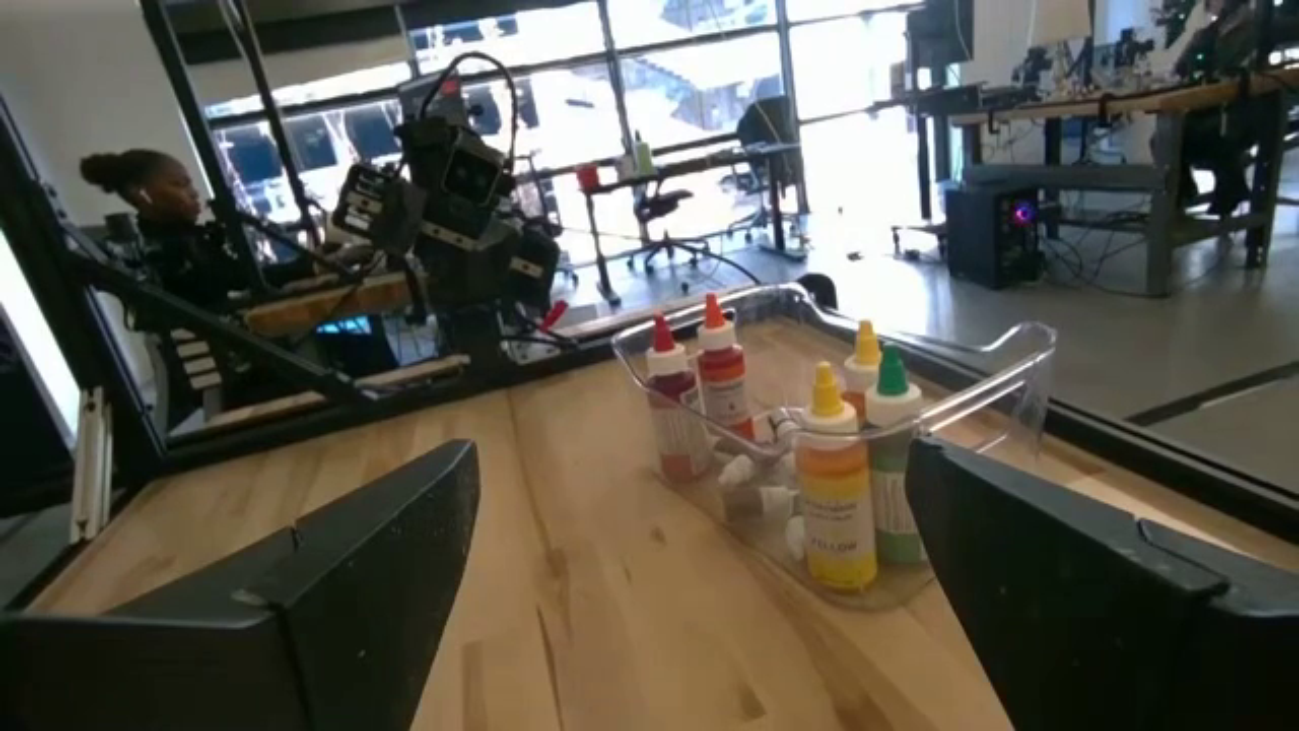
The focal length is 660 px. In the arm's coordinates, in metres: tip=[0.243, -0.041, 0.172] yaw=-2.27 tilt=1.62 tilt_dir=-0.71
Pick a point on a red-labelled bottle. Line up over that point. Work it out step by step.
Red-labelled bottle: pixel (678, 427)
Spot straight below the gripper: below the picture
Offset right in the picture ≈ -0.017 m
Offset up in the picture ≈ 0.342 m
Picture right, in the arm's axes = (cos(yaw), sin(yaw)) = (cos(-2.27), sin(-2.27)) = (-0.644, -0.765)
Picture up, in the arm's axes = (-sin(yaw), cos(yaw)) = (0.765, -0.644)
Move = offset right × picture right + offset up × picture up = -0.017 × (-0.644, -0.765) + 0.342 × (0.765, -0.644) = (0.273, -0.207) m
Goal = tip + move = (0.243, -0.041) + (0.273, -0.207) = (0.516, -0.248) m
Length of the move = √(0.273² + (-0.207)²) = 0.343 m
Already lined up (within 0.02 m)? 0.343 ≥ 0.02, so no
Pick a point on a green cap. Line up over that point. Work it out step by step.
Green cap: pixel (896, 384)
Spot straight below the gripper: below the picture
Offset right in the picture ≈ 0.100 m
Offset up in the picture ≈ 0.216 m
Picture right, in the arm's axes = (cos(yaw), sin(yaw)) = (cos(-2.27), sin(-2.27)) = (-0.644, -0.765)
Picture up, in the arm's axes = (-sin(yaw), cos(yaw)) = (0.765, -0.644)
Move = offset right × picture right + offset up × picture up = 0.100 × (-0.644, -0.765) + 0.216 × (0.765, -0.644) = (0.101, -0.216) m
Goal = tip + move = (0.243, -0.041) + (0.101, -0.216) = (0.344, -0.257) m
Length of the move = √(0.101² + (-0.216)²) = 0.238 m
Already lined up (within 0.02 m)? 0.238 ≥ 0.02, so no
